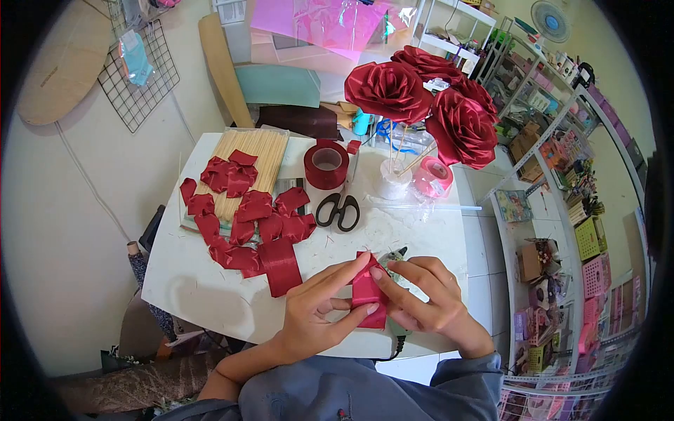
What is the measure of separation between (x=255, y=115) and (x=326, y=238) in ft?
4.76

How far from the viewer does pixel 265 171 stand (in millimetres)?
380

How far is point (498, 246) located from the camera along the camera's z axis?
1048 mm

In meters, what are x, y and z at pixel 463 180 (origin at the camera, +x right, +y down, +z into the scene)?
(0.908, -0.176, 1.297)

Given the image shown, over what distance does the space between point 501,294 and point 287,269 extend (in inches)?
52.59

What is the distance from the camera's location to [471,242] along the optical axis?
1114mm

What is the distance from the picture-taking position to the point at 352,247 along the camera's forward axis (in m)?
0.34

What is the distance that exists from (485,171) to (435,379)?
179.3 centimetres

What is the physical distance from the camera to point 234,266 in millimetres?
310

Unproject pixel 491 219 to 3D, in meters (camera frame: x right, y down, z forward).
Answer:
(1.042, 0.090, 1.134)

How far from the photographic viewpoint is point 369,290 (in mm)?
192

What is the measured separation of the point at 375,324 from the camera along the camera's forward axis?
0.20 m

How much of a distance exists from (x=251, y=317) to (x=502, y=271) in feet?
4.54

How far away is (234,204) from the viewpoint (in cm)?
34.2

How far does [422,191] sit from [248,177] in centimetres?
33.1

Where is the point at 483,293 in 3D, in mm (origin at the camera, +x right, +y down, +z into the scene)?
(894, 522, 973)

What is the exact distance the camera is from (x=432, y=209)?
15.04 inches

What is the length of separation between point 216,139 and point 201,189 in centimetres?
14.7
